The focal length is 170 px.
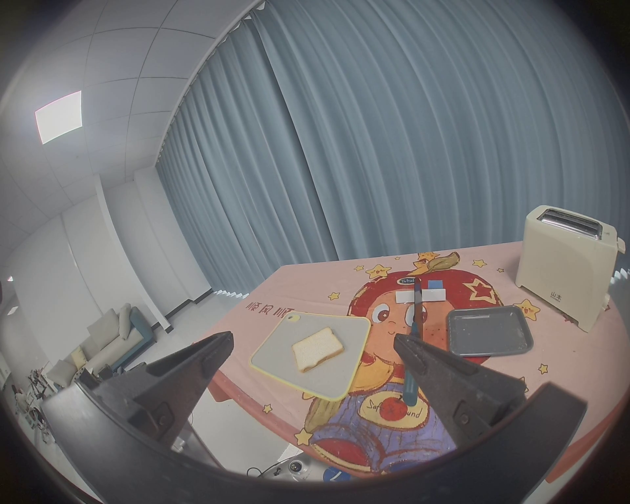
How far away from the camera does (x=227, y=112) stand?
45.98 inches

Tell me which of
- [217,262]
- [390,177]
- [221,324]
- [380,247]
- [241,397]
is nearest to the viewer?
[241,397]

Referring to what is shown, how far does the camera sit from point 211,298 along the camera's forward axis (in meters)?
2.927

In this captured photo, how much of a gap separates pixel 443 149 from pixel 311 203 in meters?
0.882

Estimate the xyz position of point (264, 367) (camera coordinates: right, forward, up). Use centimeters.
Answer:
(-11.2, 32.9, -26.0)

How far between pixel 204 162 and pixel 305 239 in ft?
4.898

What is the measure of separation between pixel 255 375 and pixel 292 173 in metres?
1.192

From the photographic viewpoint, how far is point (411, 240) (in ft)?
3.248

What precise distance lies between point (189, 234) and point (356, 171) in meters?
2.978

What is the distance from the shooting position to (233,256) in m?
2.102

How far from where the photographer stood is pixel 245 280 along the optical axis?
2.223m

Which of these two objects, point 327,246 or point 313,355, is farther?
point 327,246

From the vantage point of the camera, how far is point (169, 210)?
2.629 metres

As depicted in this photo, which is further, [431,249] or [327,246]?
[327,246]

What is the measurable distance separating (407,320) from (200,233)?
2.850 meters

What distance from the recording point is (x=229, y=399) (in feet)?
0.898

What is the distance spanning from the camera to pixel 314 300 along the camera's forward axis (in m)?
0.513

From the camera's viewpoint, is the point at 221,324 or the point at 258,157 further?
the point at 258,157

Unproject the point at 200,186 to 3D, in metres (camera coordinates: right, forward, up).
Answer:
(-1.422, 1.812, 0.812)

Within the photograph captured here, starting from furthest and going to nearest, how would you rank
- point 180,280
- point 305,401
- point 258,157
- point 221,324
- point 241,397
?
point 180,280, point 258,157, point 221,324, point 241,397, point 305,401

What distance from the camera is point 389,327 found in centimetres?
32.4

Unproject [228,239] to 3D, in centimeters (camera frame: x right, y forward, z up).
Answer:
(-106.7, 197.4, 15.6)

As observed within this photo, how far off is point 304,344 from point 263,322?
0.206m
